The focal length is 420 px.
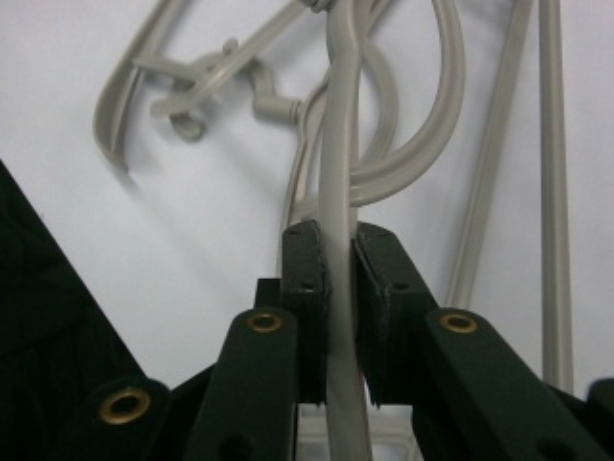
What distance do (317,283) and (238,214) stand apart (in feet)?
0.485

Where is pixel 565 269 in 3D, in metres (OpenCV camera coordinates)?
(0.125, 0.019, 0.203)

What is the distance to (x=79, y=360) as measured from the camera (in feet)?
0.923

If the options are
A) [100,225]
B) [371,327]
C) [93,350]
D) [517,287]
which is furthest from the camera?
[93,350]

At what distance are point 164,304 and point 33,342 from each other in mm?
125

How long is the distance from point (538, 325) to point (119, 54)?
0.284m

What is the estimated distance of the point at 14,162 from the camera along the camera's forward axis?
24.2 centimetres

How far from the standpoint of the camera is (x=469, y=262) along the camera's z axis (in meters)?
0.207

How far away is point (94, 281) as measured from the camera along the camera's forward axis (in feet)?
0.708

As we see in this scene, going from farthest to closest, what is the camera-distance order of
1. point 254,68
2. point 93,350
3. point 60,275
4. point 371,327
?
point 60,275
point 93,350
point 254,68
point 371,327

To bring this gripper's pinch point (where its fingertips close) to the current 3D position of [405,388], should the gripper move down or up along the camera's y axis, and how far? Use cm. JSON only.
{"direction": "down", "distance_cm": 2.4}

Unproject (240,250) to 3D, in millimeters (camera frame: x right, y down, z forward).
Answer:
(-34, 10, 217)

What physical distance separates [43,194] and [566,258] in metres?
0.281

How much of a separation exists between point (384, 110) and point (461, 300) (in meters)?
0.108

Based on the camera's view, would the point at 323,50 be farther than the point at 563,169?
Yes

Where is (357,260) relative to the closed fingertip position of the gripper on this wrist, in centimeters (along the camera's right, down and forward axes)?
(0.5, 0.0, -1.8)

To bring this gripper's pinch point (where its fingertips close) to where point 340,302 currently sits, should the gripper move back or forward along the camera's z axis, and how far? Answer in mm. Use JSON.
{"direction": "back", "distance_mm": 20}

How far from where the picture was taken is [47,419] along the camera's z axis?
0.842 ft

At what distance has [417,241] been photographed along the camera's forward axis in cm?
21.3

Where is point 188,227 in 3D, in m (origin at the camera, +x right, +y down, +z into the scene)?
(-0.063, -0.002, 0.223)

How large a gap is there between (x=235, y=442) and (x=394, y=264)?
0.163 ft

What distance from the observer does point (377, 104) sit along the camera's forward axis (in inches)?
9.39

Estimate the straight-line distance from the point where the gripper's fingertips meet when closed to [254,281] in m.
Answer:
0.106

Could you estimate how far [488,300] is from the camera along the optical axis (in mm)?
201

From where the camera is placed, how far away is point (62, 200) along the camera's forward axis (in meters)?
0.232

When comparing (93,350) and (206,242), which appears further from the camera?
(93,350)

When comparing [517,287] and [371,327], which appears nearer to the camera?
[371,327]
